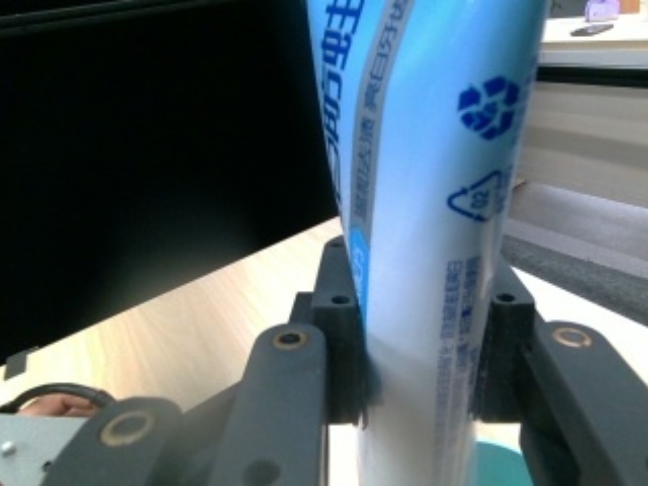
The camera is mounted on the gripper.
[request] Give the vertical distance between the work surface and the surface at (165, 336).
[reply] Its height is 0.0 cm.
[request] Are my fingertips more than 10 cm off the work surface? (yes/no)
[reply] Yes.
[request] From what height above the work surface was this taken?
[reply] The camera is at 31.6 cm.
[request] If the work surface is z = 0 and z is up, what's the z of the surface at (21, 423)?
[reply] Its height is 15.1 cm.
